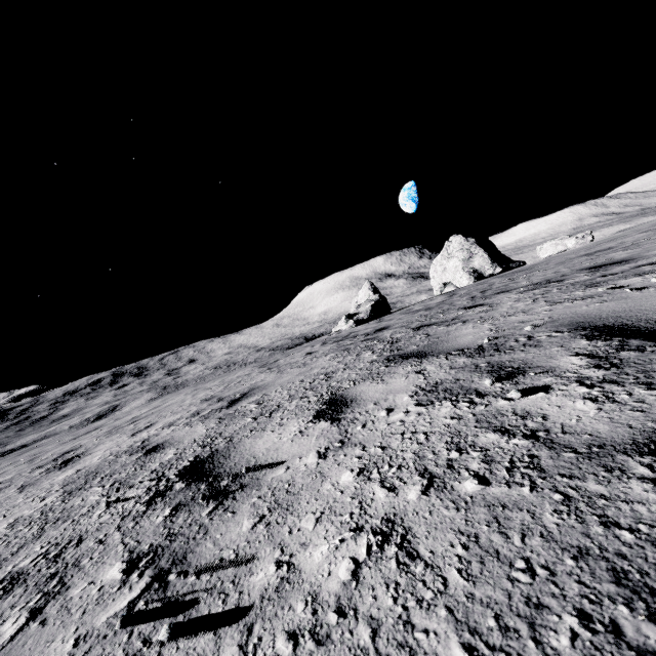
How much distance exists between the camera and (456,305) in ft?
22.6

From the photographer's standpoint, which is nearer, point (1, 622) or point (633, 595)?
point (633, 595)

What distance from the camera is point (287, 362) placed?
811 centimetres

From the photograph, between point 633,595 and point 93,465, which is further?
point 93,465

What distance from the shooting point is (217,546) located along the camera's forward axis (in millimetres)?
1312

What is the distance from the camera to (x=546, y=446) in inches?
46.2

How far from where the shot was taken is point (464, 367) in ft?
7.68

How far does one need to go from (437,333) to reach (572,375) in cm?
254

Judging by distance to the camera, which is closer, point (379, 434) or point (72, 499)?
point (379, 434)

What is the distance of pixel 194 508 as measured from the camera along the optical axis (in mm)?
1708

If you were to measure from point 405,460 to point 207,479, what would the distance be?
1300mm

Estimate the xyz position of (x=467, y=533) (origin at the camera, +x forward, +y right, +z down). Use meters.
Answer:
(0.93, 0.40, 0.58)

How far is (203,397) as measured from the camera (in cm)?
693

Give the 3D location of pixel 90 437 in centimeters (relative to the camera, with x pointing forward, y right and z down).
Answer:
(755, -546, 251)

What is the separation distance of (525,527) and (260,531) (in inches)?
37.2

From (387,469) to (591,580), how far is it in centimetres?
77

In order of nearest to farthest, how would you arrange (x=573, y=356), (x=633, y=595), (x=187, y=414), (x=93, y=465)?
1. (x=633, y=595)
2. (x=573, y=356)
3. (x=93, y=465)
4. (x=187, y=414)

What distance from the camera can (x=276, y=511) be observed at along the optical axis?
4.61 ft

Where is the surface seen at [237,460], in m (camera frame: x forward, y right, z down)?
(2.18, -0.60, 0.88)

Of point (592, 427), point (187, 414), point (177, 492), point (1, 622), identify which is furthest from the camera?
point (187, 414)

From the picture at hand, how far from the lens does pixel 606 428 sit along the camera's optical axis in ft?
3.77

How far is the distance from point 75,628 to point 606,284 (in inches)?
188

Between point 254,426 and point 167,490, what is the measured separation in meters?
0.87
